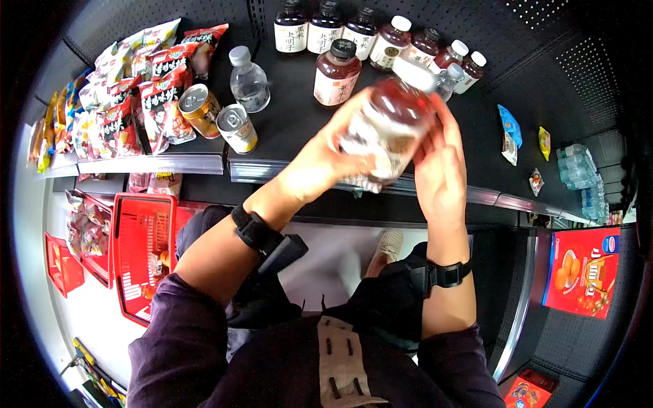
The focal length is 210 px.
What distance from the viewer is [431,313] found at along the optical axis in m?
0.283

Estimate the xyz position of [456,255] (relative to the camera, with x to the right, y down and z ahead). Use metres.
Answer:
(0.174, 0.065, 0.256)

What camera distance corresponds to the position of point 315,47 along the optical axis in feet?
1.186

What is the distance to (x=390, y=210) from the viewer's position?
0.777 meters

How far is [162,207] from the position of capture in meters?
0.692

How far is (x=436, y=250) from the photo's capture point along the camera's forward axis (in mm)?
271

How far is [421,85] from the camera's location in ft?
0.533

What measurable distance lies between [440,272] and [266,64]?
0.537 m

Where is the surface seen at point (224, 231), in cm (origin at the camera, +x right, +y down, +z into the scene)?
(-13.7, 2.7, 23.5)

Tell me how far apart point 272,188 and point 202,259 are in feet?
0.415

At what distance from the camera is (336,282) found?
0.789 metres

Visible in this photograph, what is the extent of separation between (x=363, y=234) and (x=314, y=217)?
20.3cm

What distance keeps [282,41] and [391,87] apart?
340mm

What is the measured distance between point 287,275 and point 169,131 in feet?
1.961

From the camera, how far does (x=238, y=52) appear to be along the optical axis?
0.224 metres

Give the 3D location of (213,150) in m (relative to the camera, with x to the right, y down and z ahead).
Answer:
(-0.244, -0.118, 0.362)

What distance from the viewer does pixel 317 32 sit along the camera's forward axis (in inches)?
12.63

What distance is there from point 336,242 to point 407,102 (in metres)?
0.635
